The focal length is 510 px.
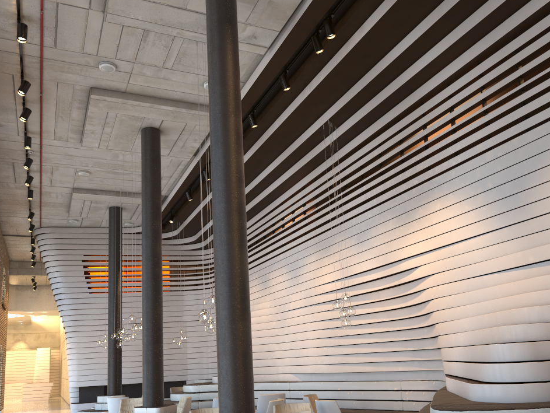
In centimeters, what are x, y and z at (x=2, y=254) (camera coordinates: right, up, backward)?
(-933, -165, -1753)

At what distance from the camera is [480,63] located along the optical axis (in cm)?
727

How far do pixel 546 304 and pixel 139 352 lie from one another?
558 inches

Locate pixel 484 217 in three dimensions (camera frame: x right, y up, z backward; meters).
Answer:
(2.74, -0.15, -6.76)

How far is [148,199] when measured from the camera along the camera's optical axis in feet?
32.3

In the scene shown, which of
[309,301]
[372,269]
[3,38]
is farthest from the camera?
[309,301]

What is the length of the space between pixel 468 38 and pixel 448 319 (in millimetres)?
3777

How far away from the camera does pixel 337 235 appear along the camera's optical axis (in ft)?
33.2

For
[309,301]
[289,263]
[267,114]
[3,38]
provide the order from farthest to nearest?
1. [289,263]
2. [309,301]
3. [267,114]
4. [3,38]

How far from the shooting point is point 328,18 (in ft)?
24.8

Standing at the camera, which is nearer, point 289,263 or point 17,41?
point 17,41

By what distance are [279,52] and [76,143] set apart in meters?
5.36

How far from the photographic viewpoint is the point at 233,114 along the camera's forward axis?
5948mm

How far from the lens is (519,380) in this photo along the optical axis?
449 cm

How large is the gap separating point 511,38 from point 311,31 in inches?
104

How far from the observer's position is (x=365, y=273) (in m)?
9.20

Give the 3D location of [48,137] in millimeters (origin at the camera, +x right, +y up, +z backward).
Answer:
(-4657, 1404, -10781)

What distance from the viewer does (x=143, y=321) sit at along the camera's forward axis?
30.3ft

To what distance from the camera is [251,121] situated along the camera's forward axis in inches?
388

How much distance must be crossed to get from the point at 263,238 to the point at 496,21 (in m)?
8.56

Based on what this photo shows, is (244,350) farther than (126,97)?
No

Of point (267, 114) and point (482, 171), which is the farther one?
point (267, 114)

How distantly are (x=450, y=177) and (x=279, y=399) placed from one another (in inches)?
173
